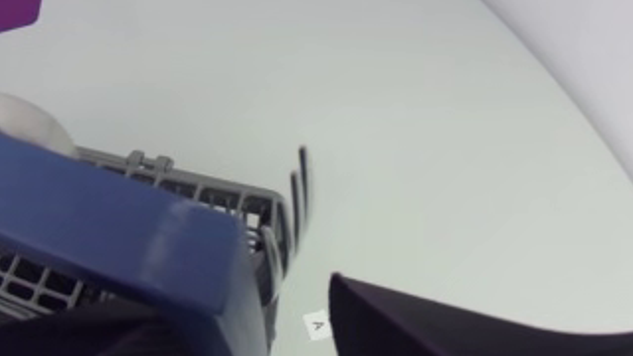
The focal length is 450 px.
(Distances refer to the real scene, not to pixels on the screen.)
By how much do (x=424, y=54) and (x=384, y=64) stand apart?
0.055m

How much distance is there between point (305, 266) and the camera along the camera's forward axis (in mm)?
293

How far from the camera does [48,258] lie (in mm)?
59

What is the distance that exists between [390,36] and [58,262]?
1.482 feet

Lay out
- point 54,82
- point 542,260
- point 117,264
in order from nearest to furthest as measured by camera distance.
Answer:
point 117,264
point 542,260
point 54,82

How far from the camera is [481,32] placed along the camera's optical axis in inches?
19.97

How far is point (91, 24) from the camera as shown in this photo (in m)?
0.407

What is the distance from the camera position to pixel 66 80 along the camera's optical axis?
1.164ft

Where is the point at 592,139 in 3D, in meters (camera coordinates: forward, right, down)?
(0.427, 0.304, -0.040)

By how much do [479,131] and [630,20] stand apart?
222 millimetres

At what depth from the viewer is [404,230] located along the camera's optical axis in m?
0.321

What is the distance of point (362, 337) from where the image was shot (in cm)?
8.0

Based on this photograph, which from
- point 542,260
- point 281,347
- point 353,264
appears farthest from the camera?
point 542,260

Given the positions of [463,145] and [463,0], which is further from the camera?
[463,0]

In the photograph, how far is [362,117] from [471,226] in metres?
0.130

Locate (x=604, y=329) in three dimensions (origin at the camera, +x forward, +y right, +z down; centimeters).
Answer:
(29.5, 23.4, 12.2)

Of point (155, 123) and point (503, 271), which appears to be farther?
point (155, 123)

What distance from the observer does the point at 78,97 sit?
1.134 ft

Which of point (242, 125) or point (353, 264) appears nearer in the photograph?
point (353, 264)

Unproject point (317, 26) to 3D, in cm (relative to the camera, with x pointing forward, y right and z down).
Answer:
(45.2, 0.3, -15.8)

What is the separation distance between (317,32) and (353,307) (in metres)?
0.401

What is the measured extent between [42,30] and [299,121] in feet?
0.964

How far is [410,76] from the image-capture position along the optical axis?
1.403ft
